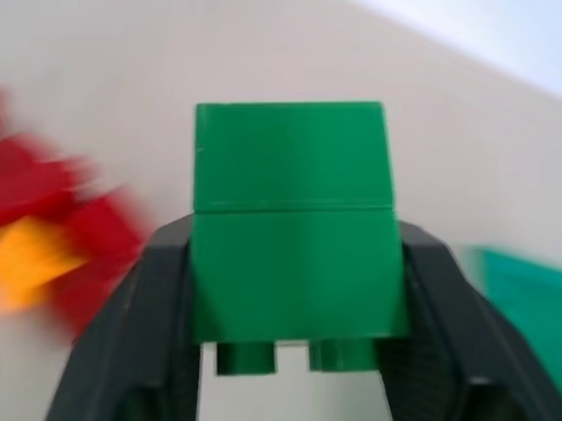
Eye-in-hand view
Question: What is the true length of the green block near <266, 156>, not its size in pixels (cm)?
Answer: 3.1

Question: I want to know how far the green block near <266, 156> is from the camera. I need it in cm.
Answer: 7.7

